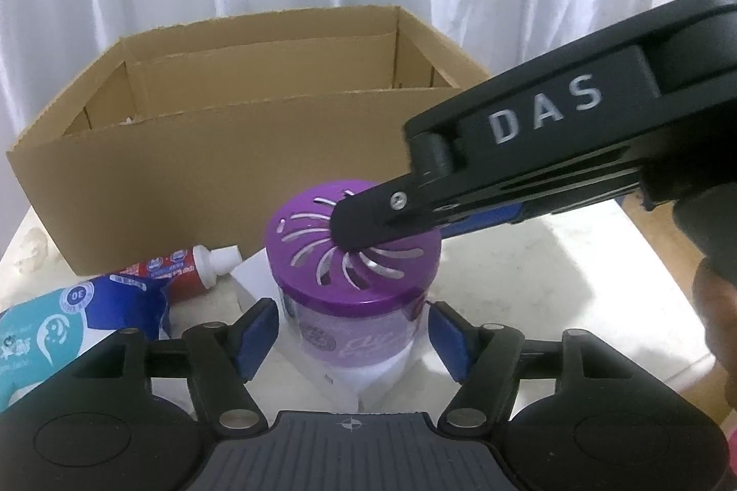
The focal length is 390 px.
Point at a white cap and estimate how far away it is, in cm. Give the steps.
Location: (214, 263)
Opposite edges: (196, 269), (240, 254)
Apparent size = sqrt((240 - 196)^2 + (269 - 254)^2) = 46 px
Physical size: about 2.9 cm
Depth = focal length * physical size / apparent size = 390 * 2.9 / 46 = 24.6 cm
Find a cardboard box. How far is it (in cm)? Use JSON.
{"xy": [179, 140], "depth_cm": 18.5}
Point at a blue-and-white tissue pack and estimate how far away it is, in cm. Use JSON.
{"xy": [43, 332], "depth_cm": 13.6}
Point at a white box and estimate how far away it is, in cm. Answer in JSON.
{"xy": [353, 390], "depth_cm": 15.7}
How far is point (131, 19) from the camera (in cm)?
41.0
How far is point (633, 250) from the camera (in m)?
0.275
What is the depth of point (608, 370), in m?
0.073
